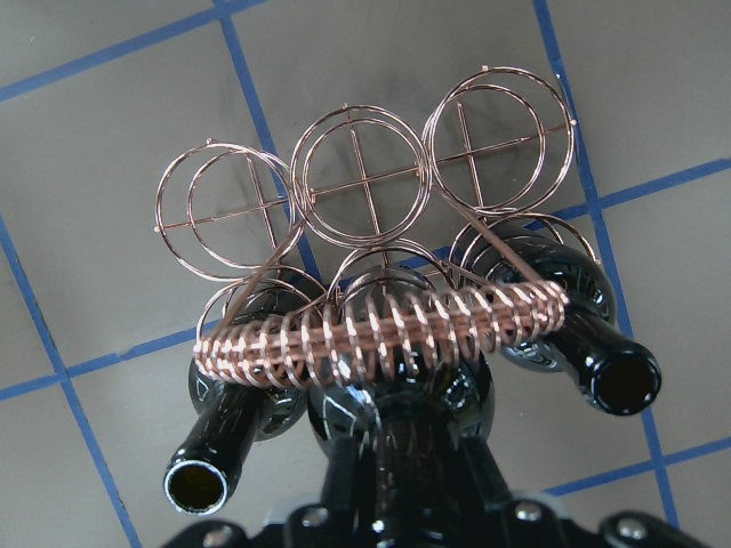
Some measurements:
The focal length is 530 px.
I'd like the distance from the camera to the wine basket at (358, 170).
43.0 cm.

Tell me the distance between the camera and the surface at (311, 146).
42.7 cm.

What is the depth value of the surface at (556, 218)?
42.6 cm.

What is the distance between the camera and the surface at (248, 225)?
44.2 cm.

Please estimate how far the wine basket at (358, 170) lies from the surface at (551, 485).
32.8 cm.

